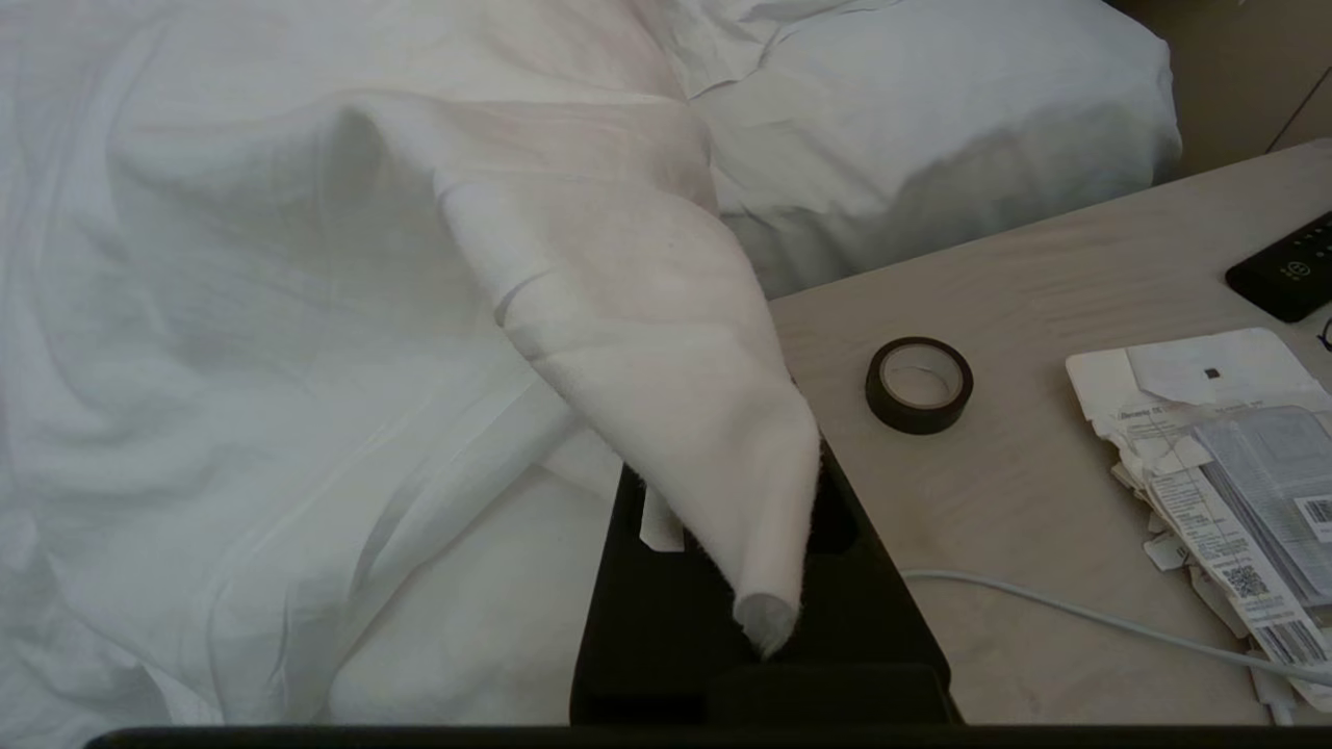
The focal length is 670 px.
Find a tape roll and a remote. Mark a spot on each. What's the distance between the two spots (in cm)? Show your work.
Tape roll: at (918, 383), depth ≈ 39.0 cm
Remote: at (1278, 279), depth ≈ 40.6 cm
Gap in the image plane ≈ 23.7 cm
Depth gap = 40.6 - 39.0 = 1.6 cm
Straight-line distance = sqrt(gap in the image plane^2 + depth gap^2) = sqrt(23.7^2 + 1.6^2) = 23.8 cm
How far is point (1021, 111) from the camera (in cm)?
45.8
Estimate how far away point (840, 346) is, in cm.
41.9
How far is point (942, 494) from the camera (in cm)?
35.5
